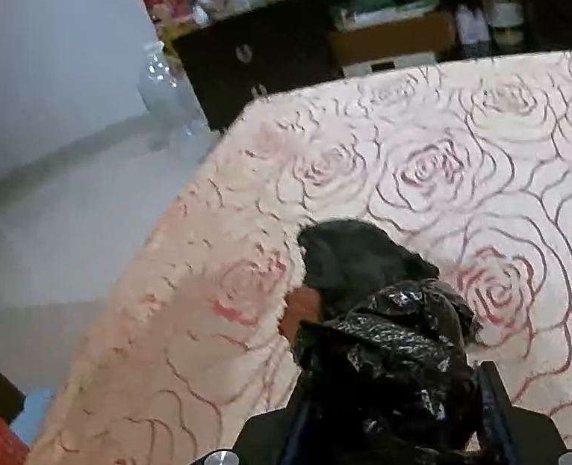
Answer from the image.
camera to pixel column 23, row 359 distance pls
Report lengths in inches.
Approx. 46.9 inches
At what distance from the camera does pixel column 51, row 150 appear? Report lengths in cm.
Approx. 267.6 centimetres
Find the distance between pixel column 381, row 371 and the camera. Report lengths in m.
Approx. 0.097 metres
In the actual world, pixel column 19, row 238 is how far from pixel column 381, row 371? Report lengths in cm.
Approx. 234.8 centimetres
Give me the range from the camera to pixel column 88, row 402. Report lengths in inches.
Approx. 11.8 inches
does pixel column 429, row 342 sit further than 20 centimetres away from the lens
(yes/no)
No
